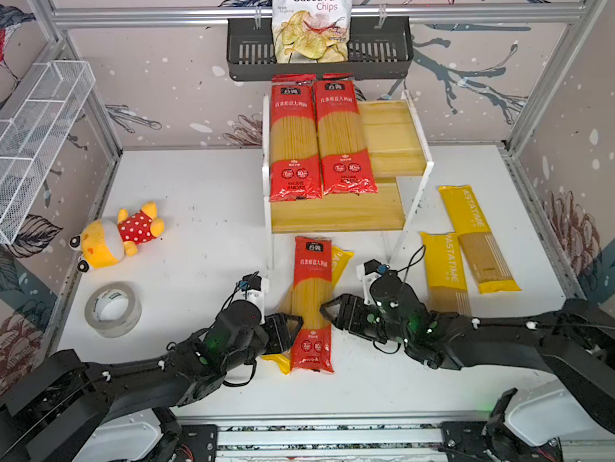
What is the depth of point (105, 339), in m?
0.874
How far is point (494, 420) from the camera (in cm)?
65.7
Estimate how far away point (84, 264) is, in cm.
94.6
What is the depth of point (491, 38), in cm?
103.3
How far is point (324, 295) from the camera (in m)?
0.900
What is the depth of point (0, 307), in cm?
80.6
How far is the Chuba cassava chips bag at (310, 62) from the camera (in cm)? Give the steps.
Real size ≈ 14.7 cm
Edges: (276, 62), (344, 62)
Apparent size = 344 - 276 = 68 px
Focal length ≈ 420 px
Distance from the camera = focal length · real size / apparent size = 420 · 14.7 / 68 = 90.8 cm
